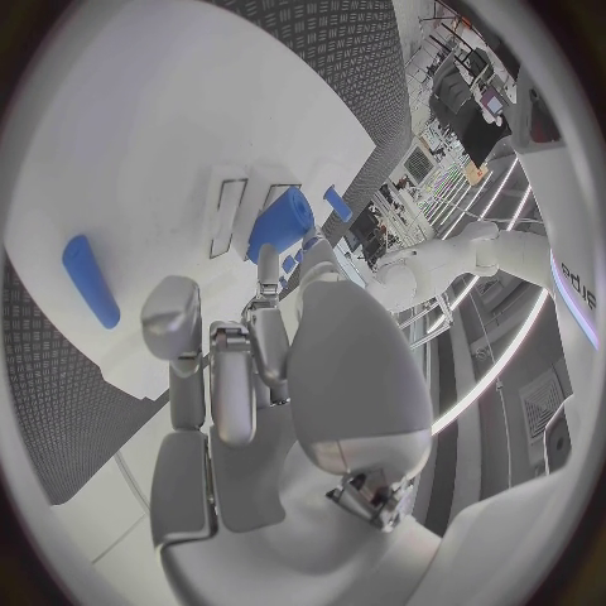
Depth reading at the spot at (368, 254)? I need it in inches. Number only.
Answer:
73.6
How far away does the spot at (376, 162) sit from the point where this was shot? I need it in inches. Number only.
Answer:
11.9
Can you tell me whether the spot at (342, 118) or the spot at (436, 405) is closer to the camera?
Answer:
spot at (342, 118)
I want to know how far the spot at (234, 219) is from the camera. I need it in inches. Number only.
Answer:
4.4
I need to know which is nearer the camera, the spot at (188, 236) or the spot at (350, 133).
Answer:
spot at (188, 236)
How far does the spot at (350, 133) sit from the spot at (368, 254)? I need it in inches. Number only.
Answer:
75.1
